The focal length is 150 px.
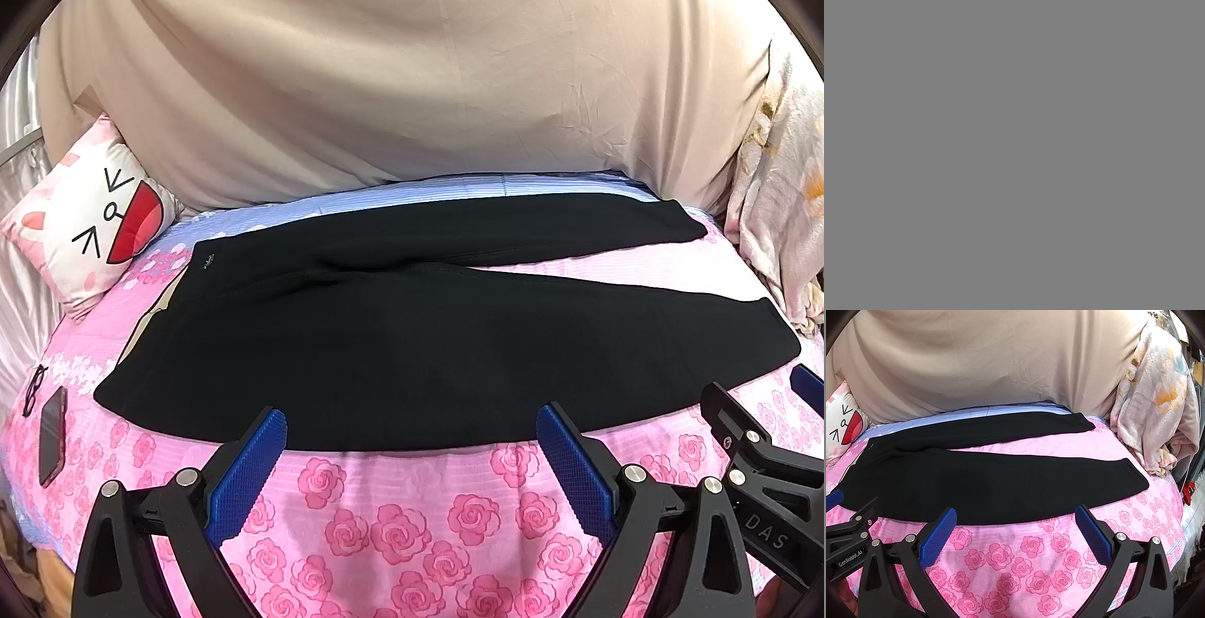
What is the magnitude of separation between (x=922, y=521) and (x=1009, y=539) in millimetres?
164

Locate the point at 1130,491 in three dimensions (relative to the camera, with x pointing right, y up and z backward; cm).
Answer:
(27.3, -6.3, -26.0)

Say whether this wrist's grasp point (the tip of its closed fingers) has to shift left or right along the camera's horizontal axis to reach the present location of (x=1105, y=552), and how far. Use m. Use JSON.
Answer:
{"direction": "right", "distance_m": 0.050}

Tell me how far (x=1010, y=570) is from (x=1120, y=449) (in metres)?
0.470

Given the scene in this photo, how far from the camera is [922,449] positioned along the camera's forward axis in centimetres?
35.7

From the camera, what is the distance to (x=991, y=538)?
0.205m

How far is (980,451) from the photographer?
349mm

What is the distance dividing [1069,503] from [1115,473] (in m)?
0.168

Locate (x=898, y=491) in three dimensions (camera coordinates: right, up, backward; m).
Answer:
(-0.265, -0.061, -0.252)

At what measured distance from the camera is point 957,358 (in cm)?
36.4

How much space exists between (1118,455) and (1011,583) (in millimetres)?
439

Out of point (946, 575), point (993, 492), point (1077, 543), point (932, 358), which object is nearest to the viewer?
point (946, 575)

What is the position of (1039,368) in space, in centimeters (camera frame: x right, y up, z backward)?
(9.1, 34.2, -43.6)

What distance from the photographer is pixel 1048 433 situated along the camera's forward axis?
1.409 feet

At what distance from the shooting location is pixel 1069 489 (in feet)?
0.895

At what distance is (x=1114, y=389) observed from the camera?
0.476m

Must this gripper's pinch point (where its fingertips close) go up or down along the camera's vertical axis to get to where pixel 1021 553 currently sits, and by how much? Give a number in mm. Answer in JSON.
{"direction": "down", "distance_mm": 95}

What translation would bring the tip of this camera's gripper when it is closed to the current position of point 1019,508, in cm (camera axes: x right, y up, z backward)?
(0.7, -3.9, -11.4)

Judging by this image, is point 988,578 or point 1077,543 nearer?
point 988,578

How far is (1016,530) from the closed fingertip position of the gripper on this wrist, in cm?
10.9

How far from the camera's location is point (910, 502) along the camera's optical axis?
23.8 cm

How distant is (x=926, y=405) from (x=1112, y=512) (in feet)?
2.448

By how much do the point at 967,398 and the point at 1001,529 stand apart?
49.9 cm

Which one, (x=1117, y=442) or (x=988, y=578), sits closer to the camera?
(x=988, y=578)

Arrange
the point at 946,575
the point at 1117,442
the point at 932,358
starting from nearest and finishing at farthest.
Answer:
the point at 946,575
the point at 932,358
the point at 1117,442

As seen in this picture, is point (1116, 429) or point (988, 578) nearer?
point (988, 578)

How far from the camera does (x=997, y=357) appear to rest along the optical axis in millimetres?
387
